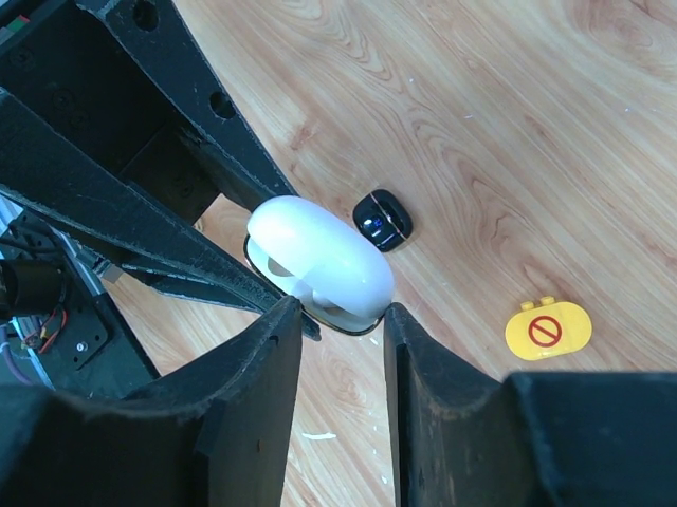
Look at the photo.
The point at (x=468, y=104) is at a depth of 0.40 m.
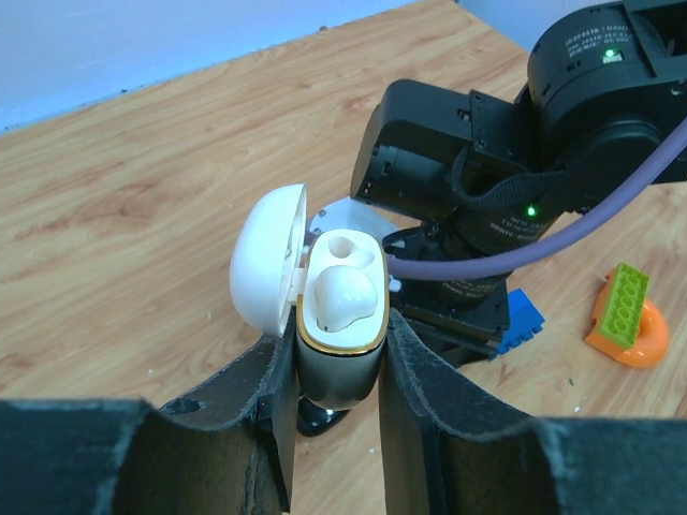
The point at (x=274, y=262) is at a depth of 0.10 m.
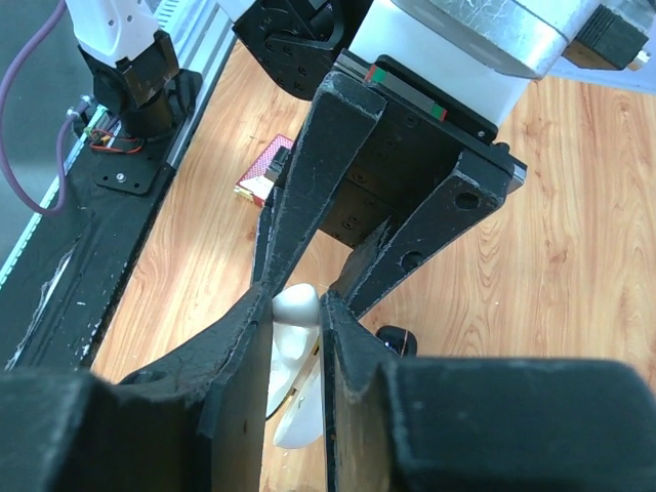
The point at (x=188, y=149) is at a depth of 0.55 m.
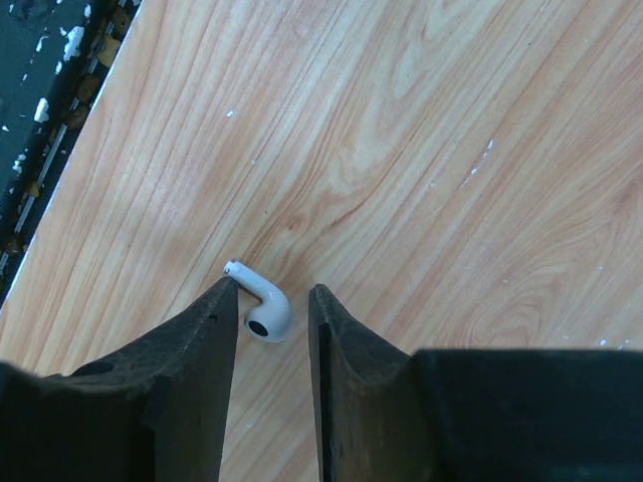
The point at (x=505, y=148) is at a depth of 0.15 m.
